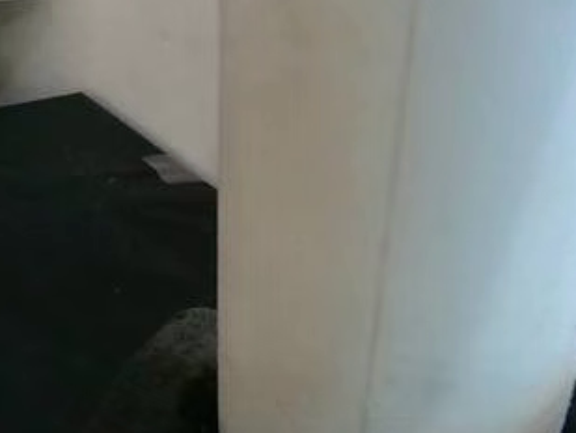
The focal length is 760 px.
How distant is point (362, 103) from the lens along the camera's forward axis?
5.3 cm

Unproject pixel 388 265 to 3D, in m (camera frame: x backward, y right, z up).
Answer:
(-0.054, 0.007, -0.004)

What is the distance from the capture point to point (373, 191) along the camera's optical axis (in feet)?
0.18

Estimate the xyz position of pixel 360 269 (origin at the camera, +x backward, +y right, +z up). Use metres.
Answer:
(-0.055, 0.005, -0.004)

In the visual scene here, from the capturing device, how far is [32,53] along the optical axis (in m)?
0.81

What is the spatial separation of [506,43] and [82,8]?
75.6cm

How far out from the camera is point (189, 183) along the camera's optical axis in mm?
659

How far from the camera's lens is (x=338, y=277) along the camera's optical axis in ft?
0.18

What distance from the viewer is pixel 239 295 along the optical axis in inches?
2.42

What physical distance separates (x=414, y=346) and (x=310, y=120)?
0.02 metres

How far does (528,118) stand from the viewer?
53 millimetres

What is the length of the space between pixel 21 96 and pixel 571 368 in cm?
85.3

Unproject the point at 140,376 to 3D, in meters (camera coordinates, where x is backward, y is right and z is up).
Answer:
(-0.072, -0.014, -0.015)

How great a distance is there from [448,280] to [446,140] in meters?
0.01

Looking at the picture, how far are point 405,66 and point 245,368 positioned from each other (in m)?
0.03

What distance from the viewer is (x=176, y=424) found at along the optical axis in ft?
0.21

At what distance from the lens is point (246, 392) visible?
0.06 meters
